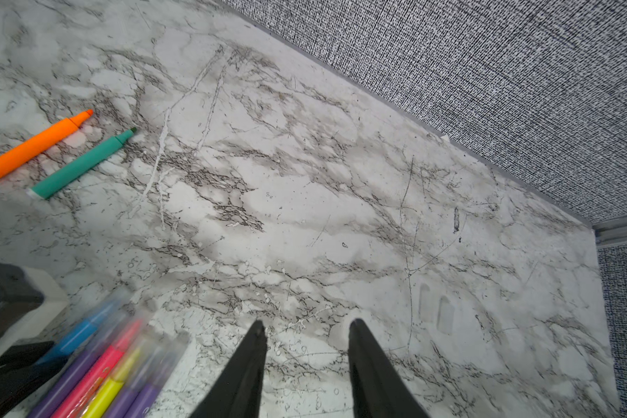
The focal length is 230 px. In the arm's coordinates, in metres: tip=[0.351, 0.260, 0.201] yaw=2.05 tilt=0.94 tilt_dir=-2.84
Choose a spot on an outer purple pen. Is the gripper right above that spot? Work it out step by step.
Outer purple pen: pixel (147, 396)
Going straight down, the gripper lands at: (270, 329)
Offset right in the picture ≈ -0.106 m
Offset up in the picture ≈ -0.052 m
Picture right, in the arm's axes = (cos(yaw), sin(yaw)) = (cos(2.05), sin(2.05)) = (-0.461, 0.887)
Picture up, in the arm's axes = (-sin(yaw), cos(yaw)) = (-0.887, -0.461)
Move = offset right * picture right + offset up * picture up = -0.106 * (-0.461, 0.887) + (-0.052) * (-0.887, -0.461) = (0.095, -0.070) m
Target = tip + move = (0.351, 0.260) + (0.095, -0.070) = (0.446, 0.190) m
Length of the move = sqrt(0.095^2 + (-0.070)^2) = 0.118 m
Lined up (within 0.02 m)? 0.118 >= 0.02, so no
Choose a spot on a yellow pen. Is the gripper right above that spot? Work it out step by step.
Yellow pen: pixel (145, 344)
Going straight down, the gripper lands at: (270, 329)
Offset right in the picture ≈ -0.120 m
Offset up in the picture ≈ -0.013 m
Picture right, in the arm's axes = (cos(yaw), sin(yaw)) = (cos(2.05), sin(2.05)) = (-0.461, 0.887)
Picture up, in the arm's axes = (-sin(yaw), cos(yaw)) = (-0.887, -0.461)
Move = offset right * picture right + offset up * picture up = -0.120 * (-0.461, 0.887) + (-0.013) * (-0.887, -0.461) = (0.067, -0.100) m
Target = tip + move = (0.351, 0.260) + (0.067, -0.100) = (0.418, 0.160) m
Length of the move = sqrt(0.067^2 + (-0.100)^2) = 0.120 m
Lined up (within 0.02 m)? 0.120 >= 0.02, so no
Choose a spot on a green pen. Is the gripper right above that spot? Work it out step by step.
Green pen: pixel (110, 145)
Going straight down, the gripper lands at: (270, 329)
Offset right in the picture ≈ -0.210 m
Offset up in the picture ≈ 0.184 m
Picture right, in the arm's axes = (cos(yaw), sin(yaw)) = (cos(2.05), sin(2.05)) = (-0.461, 0.887)
Picture up, in the arm's axes = (-sin(yaw), cos(yaw)) = (-0.887, -0.461)
Move = offset right * picture right + offset up * picture up = -0.210 * (-0.461, 0.887) + 0.184 * (-0.887, -0.461) = (-0.066, -0.271) m
Target = tip + move = (0.351, 0.260) + (-0.066, -0.271) = (0.285, -0.011) m
Length of the move = sqrt((-0.066)^2 + (-0.271)^2) = 0.279 m
Lined up (within 0.02 m)? 0.279 >= 0.02, so no
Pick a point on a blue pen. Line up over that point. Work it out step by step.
Blue pen: pixel (84, 330)
Going straight down, the gripper lands at: (270, 329)
Offset right in the picture ≈ -0.174 m
Offset up in the picture ≈ -0.002 m
Picture right, in the arm's axes = (cos(yaw), sin(yaw)) = (cos(2.05), sin(2.05)) = (-0.461, 0.887)
Picture up, in the arm's axes = (-sin(yaw), cos(yaw)) = (-0.887, -0.461)
Move = offset right * picture right + offset up * picture up = -0.174 * (-0.461, 0.887) + (-0.002) * (-0.887, -0.461) = (0.082, -0.153) m
Target = tip + move = (0.351, 0.260) + (0.082, -0.153) = (0.433, 0.107) m
Length of the move = sqrt(0.082^2 + (-0.153)^2) = 0.174 m
Lined up before the move (within 0.02 m)? 0.174 >= 0.02, so no
